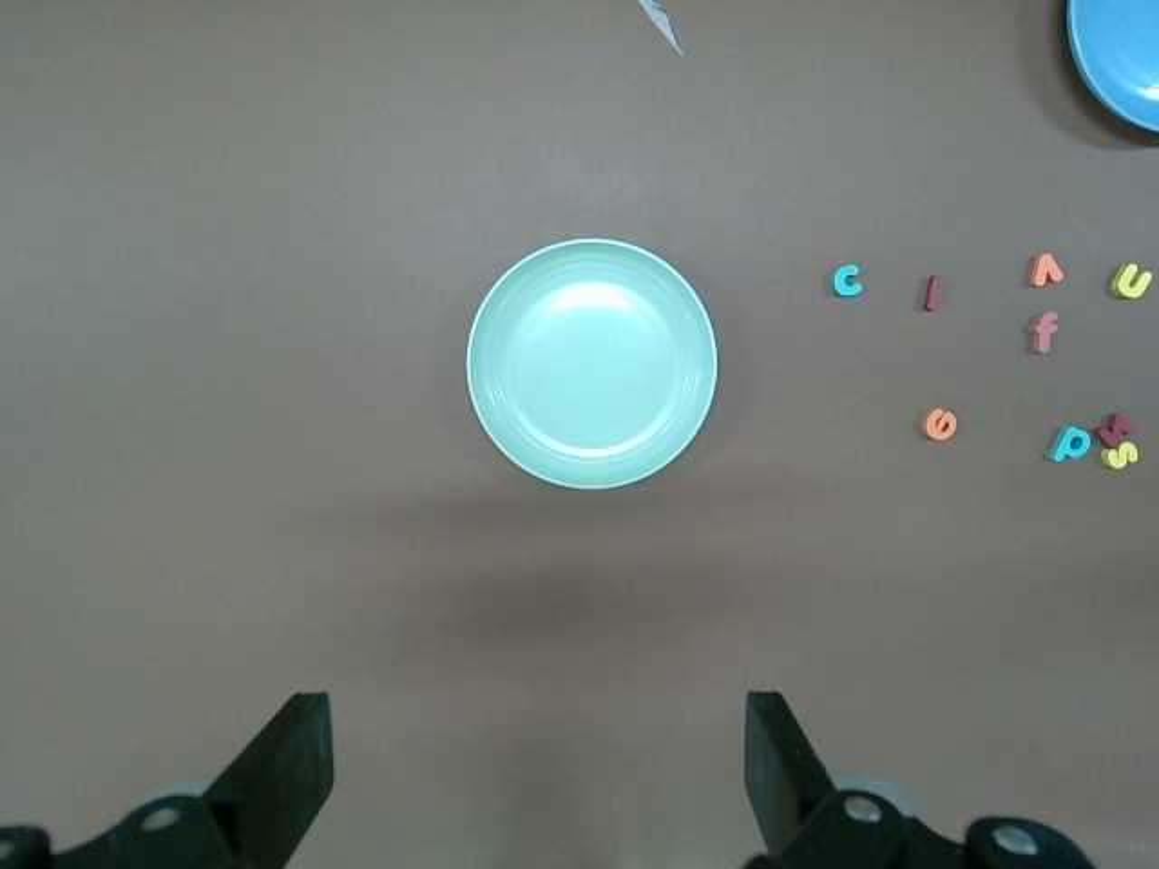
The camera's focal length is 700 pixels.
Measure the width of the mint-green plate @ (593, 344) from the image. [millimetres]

196 mm

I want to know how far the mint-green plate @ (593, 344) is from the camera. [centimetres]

Its depth is about 57.0 cm.

